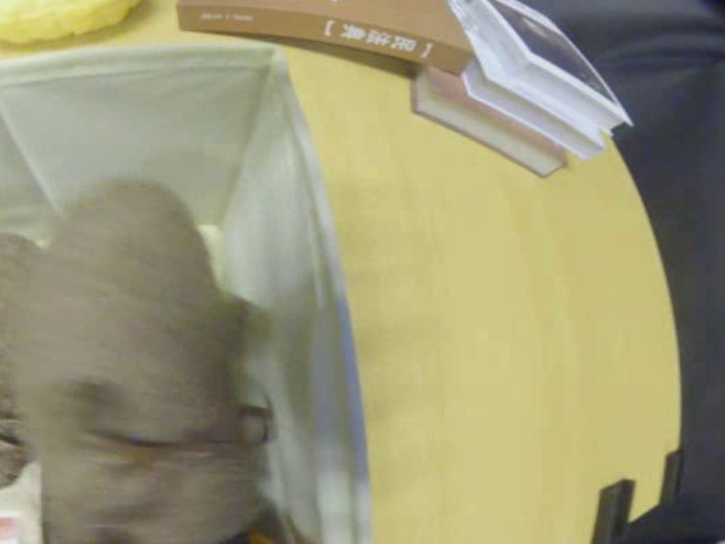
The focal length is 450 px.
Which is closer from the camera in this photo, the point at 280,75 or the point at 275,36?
the point at 280,75

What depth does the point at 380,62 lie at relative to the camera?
423 mm

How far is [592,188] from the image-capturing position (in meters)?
0.52

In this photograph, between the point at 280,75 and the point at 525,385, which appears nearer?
the point at 280,75

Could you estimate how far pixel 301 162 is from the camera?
0.402ft

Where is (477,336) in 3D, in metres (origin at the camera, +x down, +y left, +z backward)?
(0.052, -0.092, -0.341)

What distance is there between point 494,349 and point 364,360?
118mm

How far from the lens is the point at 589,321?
1.376 feet

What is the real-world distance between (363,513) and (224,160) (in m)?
0.17

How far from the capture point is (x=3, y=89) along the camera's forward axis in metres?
0.10

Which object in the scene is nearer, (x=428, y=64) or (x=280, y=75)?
(x=280, y=75)

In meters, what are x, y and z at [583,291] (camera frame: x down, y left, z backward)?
(0.008, -0.234, -0.429)

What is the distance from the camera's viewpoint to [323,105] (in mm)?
363

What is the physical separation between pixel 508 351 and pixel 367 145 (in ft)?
0.72

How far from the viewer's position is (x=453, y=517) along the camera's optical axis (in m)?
0.28

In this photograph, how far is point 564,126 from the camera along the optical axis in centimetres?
41.0

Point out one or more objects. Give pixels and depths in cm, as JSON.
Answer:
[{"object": "yellow wooden bench", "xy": [499, 326], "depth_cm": 35.5}]

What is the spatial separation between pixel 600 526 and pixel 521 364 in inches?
9.26
